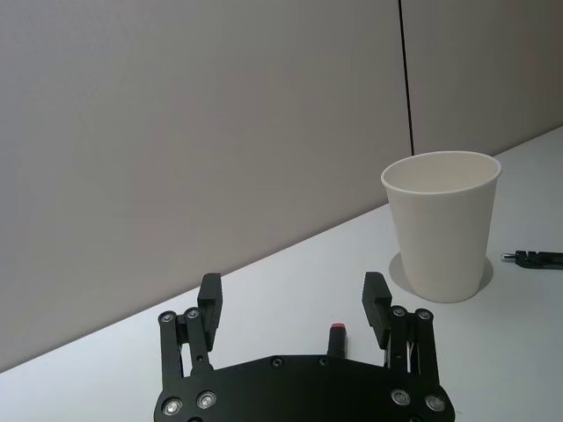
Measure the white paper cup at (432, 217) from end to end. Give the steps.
Physical span ≈ 13.2 cm
Edges: (419, 295), (445, 151)
Apparent span = √((445 − 419)² + (295 − 151)²) = 146 px
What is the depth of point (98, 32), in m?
0.302
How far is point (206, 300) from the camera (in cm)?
15.7
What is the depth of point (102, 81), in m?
0.314
